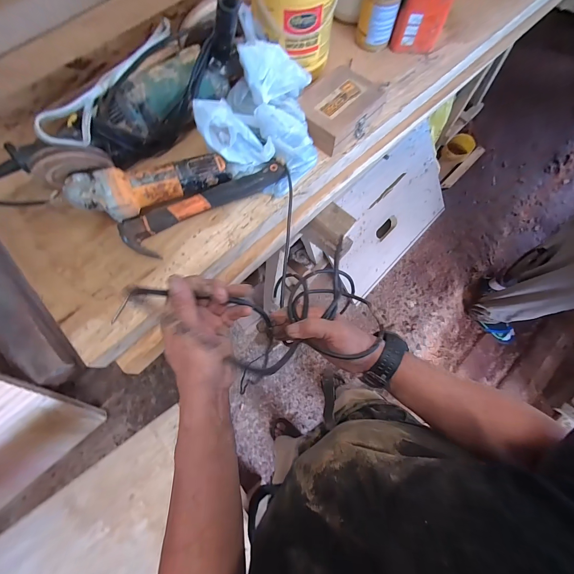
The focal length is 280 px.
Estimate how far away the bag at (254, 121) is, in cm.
53.2
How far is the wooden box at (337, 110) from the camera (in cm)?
57.9
